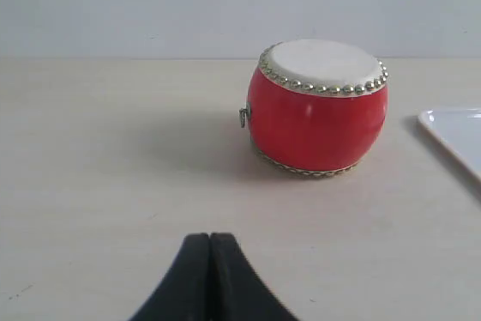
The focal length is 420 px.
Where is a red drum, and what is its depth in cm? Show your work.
Pixel: (316, 109)
Edge pixels: (250, 84), (381, 129)
Apparent size = √((381 - 250)² + (129 - 84)²) = 139 px
True size ≈ 13.4 cm
Depth = focal length · true size / apparent size = 420 · 13.4 / 139 = 40.5 cm
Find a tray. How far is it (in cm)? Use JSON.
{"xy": [456, 135], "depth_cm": 49.8}
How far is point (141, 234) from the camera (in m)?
0.359
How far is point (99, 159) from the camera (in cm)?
44.7
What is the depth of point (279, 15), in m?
0.646
